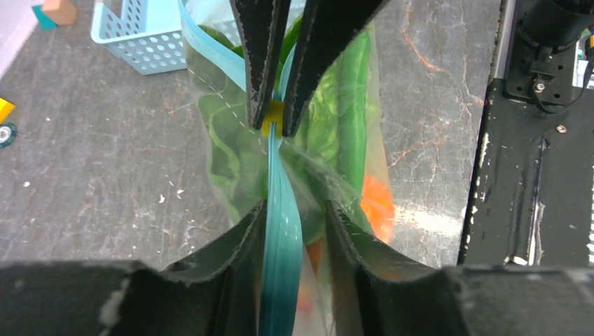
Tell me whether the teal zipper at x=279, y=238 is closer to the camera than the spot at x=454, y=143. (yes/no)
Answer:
Yes.
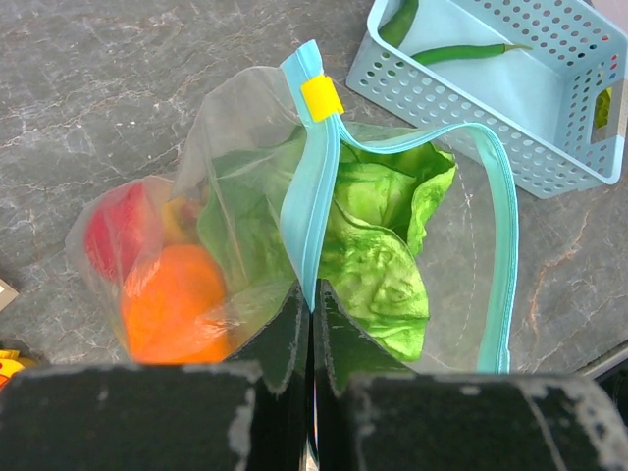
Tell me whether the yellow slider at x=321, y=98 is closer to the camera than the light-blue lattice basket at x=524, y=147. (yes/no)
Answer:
Yes.
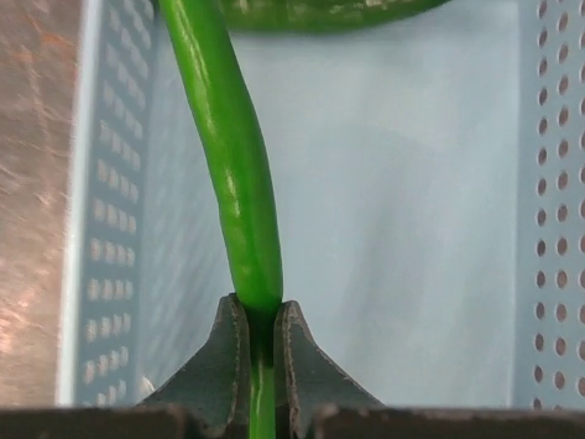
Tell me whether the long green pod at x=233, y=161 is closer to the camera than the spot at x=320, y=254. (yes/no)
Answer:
Yes.
